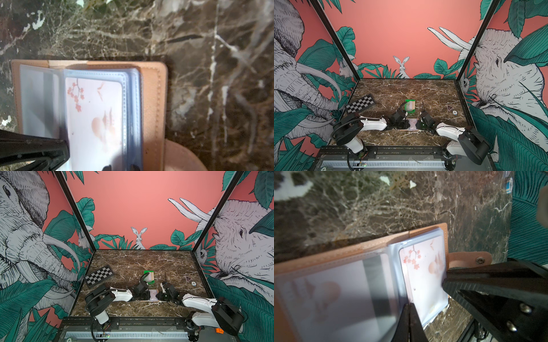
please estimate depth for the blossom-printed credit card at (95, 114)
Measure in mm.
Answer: 100
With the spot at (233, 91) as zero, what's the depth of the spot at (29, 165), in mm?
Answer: 39
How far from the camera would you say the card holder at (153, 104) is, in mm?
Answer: 89
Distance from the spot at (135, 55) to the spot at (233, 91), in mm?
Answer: 53
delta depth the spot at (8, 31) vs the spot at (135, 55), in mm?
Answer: 69
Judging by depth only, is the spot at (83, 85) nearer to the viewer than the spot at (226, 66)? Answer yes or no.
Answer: No.
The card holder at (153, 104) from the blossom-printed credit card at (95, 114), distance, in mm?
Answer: 38
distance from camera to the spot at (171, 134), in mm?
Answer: 92
